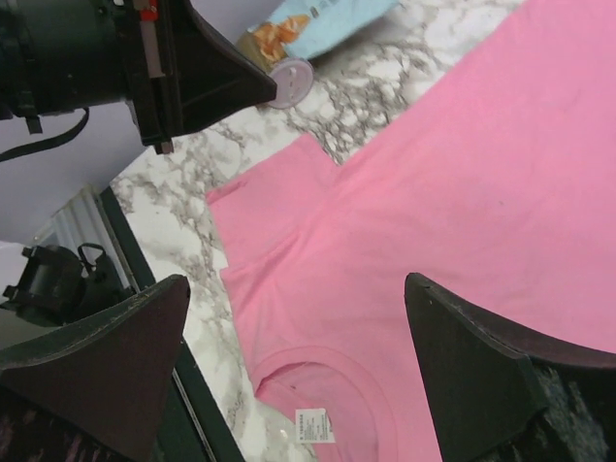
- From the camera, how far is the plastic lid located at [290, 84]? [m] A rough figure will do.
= 0.28
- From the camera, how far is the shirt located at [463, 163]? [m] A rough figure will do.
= 0.44
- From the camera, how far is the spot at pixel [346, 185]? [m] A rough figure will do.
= 0.49
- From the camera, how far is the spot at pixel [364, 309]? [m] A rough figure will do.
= 0.40
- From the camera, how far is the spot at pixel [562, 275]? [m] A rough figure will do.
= 0.35
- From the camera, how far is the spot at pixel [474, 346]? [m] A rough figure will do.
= 0.09
